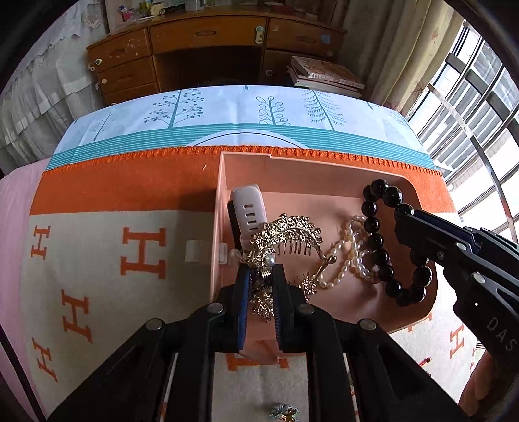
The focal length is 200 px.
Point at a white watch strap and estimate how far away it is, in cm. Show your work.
Location: (247, 211)
Opposite edges: (237, 220), (266, 214)
Size in pixels = √((266 − 237)² + (220 − 214)²) = 30 px
Real size ≈ 1.9 cm
Distance = focal length × real size / size in pixels = 200 × 1.9 / 30 = 12.7 cm
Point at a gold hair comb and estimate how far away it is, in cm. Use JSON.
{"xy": [289, 233], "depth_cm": 13.3}
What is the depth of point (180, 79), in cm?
86.3
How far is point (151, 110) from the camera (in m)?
0.225
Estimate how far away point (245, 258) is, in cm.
12.4
